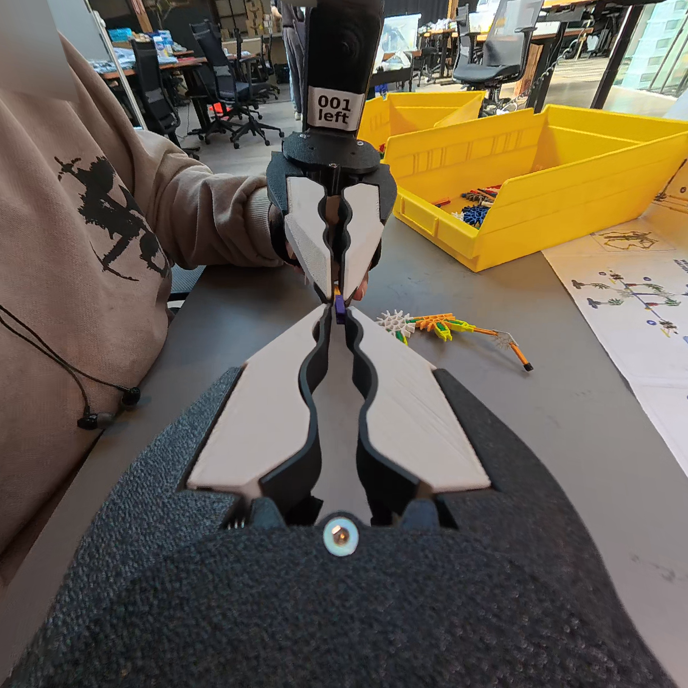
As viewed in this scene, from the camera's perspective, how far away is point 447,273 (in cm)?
35.2

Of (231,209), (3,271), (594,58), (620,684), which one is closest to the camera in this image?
(620,684)

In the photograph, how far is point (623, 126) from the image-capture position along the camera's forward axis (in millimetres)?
391

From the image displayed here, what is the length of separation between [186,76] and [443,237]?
15.895 ft

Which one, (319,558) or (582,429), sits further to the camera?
(582,429)

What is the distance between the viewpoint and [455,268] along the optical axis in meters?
0.358

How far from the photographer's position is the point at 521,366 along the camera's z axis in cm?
25.2

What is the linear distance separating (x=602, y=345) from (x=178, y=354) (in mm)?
380

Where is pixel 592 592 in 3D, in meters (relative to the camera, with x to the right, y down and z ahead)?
(0.040, 0.040, 0.050)

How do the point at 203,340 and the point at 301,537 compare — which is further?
the point at 203,340

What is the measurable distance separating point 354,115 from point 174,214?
23.9 centimetres

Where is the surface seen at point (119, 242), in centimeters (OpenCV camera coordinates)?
(-20.5, -9.3, 27.6)

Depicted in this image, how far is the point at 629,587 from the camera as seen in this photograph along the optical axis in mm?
152

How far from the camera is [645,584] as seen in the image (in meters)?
0.152

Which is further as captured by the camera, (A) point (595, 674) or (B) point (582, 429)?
(B) point (582, 429)

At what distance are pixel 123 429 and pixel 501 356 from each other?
0.312 m

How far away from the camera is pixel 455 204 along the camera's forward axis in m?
0.477

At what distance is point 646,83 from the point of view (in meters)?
3.990

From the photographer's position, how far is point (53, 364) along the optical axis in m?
0.213

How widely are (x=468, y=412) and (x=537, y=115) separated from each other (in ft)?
1.937

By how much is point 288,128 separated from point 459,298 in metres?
4.805

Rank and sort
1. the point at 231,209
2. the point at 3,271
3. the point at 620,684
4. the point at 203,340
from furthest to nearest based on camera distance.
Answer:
the point at 231,209 → the point at 203,340 → the point at 3,271 → the point at 620,684

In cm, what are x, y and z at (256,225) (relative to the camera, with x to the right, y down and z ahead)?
(-9.6, -13.2, 33.6)
